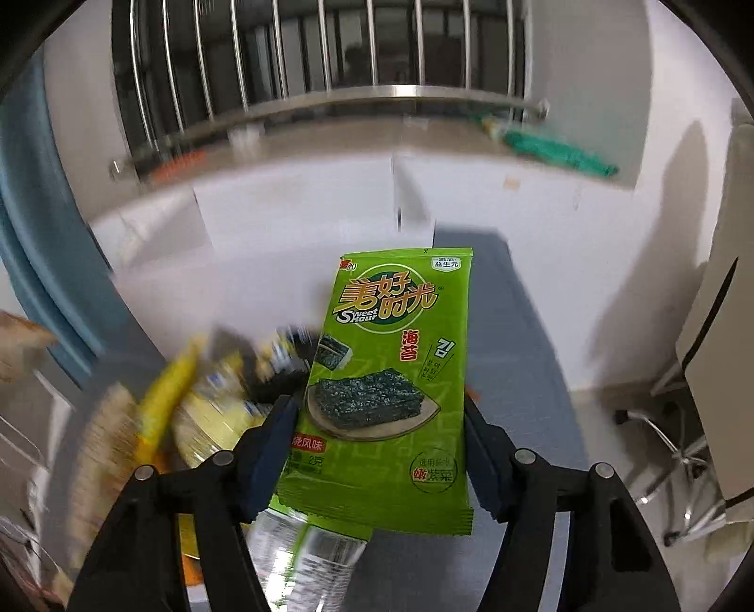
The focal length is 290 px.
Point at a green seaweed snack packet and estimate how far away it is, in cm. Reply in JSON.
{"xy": [378, 440], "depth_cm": 10.1}
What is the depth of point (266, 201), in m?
0.347
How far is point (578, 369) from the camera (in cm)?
71.3
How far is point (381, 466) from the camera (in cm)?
9.5
